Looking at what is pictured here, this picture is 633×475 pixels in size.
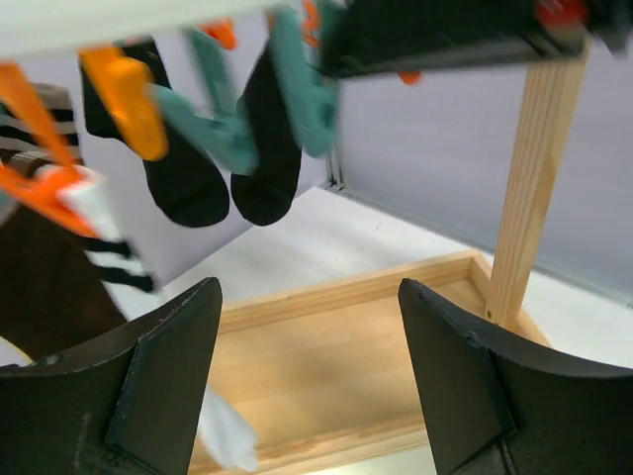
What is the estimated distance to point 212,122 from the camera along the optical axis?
0.176 m

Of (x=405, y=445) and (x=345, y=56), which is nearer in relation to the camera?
(x=345, y=56)

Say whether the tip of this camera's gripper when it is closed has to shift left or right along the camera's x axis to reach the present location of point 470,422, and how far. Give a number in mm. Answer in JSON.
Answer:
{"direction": "right", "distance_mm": 36}

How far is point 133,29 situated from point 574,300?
616 mm

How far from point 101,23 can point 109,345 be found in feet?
0.306

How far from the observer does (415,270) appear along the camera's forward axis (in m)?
0.565

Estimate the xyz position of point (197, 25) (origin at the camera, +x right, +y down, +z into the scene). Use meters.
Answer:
(-0.039, -0.070, 0.125)

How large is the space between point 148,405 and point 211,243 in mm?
686

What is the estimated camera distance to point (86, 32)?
0.112m

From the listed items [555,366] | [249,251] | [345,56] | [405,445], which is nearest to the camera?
[555,366]

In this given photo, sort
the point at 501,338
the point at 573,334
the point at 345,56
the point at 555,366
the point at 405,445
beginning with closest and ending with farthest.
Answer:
the point at 555,366 → the point at 501,338 → the point at 345,56 → the point at 405,445 → the point at 573,334

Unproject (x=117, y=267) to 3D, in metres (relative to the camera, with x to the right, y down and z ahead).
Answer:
(-0.087, 0.011, 0.166)

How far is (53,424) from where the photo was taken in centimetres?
5.6

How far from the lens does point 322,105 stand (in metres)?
0.150

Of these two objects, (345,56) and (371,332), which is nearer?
(345,56)

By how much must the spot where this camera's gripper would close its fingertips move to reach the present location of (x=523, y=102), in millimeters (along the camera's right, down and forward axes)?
(183, -141, 186)

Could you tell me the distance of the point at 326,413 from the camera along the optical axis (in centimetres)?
46.7

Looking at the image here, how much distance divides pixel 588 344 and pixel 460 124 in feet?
1.222

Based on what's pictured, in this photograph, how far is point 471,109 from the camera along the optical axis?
60.2cm

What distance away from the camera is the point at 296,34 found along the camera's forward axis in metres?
0.136

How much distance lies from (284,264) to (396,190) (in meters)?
0.300

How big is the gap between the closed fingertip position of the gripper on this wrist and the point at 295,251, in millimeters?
574

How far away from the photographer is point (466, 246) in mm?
663

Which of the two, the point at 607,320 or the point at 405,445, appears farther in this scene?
the point at 607,320

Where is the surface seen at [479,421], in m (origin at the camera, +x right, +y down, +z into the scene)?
(0.034, 0.038, 0.081)

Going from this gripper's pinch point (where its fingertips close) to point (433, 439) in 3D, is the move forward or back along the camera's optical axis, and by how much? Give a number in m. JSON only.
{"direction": "back", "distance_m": 0.037}

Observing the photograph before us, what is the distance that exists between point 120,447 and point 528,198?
1.261 feet
